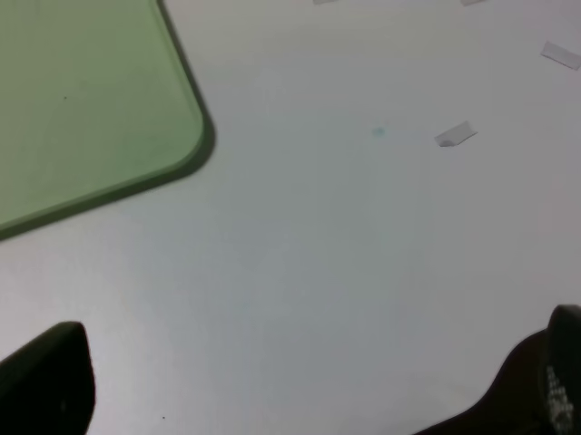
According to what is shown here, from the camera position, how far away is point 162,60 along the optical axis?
0.411 meters

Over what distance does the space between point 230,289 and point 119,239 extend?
8.0 centimetres

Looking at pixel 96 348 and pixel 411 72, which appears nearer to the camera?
pixel 96 348

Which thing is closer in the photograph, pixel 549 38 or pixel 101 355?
pixel 101 355

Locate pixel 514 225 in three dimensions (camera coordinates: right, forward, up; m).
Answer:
(0.147, 0.363, -0.007)

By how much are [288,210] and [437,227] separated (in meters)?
0.098

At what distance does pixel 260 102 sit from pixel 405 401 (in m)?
0.222

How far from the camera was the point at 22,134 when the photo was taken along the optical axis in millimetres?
386

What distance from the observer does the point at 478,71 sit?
0.410 metres

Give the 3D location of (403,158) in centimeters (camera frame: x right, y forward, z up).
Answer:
(7.9, 38.2, 3.9)

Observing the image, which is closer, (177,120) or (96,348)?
(96,348)

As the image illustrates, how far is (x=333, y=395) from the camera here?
32.3 cm

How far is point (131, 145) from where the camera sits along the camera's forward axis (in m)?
0.383

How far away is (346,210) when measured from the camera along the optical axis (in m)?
0.367

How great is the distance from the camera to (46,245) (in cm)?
35.8

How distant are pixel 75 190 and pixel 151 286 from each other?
0.281 feet

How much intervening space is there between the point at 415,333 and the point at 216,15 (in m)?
0.278

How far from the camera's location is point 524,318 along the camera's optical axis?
1.116 feet

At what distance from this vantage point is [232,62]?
413 mm

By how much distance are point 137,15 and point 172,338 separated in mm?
249

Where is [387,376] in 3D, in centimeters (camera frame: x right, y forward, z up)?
(5.8, 32.7, -9.6)
